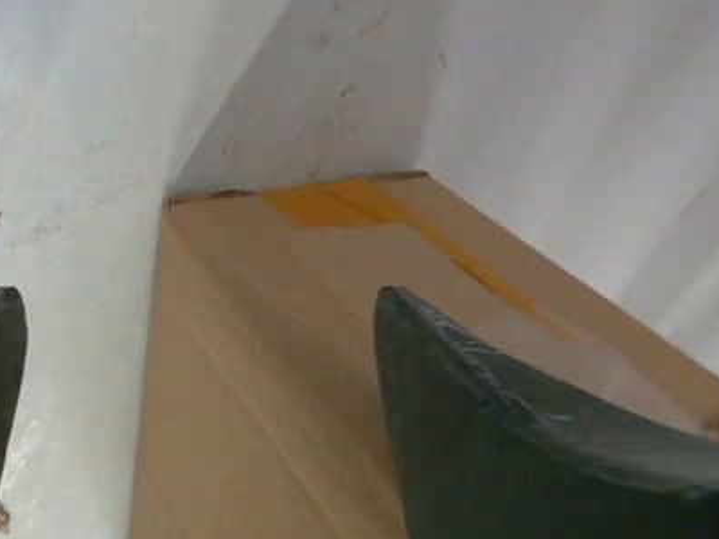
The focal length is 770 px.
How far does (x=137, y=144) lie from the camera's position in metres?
0.189

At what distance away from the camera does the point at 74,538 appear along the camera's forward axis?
265 millimetres

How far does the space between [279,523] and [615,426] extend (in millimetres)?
112

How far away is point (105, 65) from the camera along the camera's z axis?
171 millimetres

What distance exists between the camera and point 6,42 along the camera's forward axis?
152 mm

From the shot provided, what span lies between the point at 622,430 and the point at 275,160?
5.96 inches

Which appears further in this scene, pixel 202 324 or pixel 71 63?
pixel 202 324

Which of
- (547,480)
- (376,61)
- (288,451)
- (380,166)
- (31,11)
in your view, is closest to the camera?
(547,480)

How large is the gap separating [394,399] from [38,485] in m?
0.153

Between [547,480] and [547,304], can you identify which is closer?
[547,480]

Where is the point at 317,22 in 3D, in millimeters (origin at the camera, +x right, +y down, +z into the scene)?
(-12, -66, 205)

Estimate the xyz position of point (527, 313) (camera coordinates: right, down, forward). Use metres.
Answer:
(0.040, 0.010, 0.204)

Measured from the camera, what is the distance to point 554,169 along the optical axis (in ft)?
1.064

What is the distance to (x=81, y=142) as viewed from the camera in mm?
179

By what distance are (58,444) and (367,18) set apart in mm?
159

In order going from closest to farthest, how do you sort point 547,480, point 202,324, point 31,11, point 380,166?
point 547,480, point 31,11, point 202,324, point 380,166

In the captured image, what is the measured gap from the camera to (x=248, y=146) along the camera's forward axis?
21.4cm

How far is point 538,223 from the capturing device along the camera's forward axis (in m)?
0.343

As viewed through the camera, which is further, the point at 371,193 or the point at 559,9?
the point at 559,9

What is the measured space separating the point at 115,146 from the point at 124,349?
70 mm

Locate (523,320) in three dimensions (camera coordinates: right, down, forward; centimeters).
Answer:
(3.9, 1.2, 20.1)

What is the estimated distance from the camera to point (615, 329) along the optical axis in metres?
0.209

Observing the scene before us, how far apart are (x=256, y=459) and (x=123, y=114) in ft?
0.295
